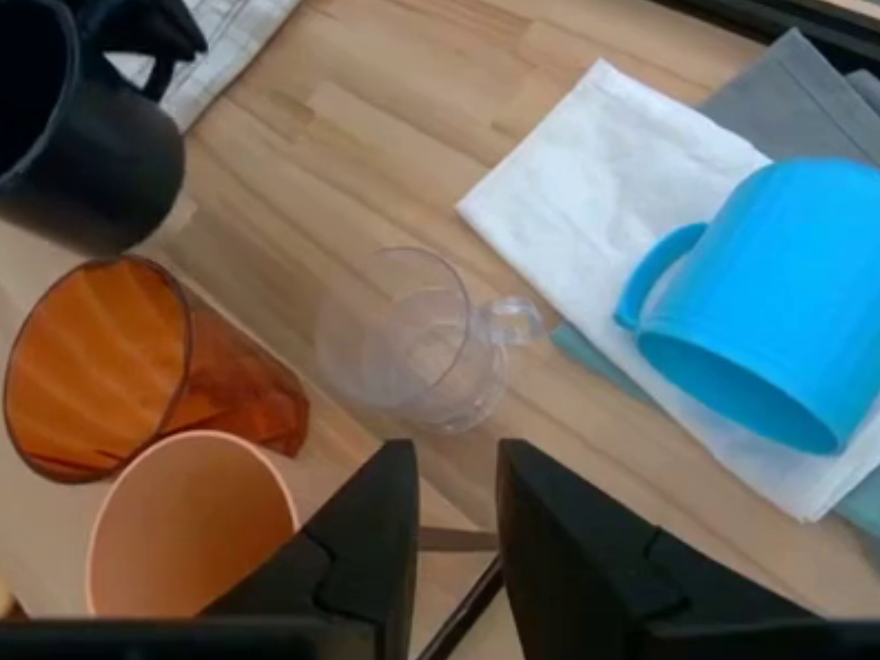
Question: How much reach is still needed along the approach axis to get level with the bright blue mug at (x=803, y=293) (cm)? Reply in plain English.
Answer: For the fingertips to be even with the bright blue mug at (x=803, y=293), the arm must advance 13.6 centimetres.

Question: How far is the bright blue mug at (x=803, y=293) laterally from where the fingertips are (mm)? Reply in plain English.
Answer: With respect to the gripper tips, the lateral displacement of the bright blue mug at (x=803, y=293) is 126 millimetres to the right.

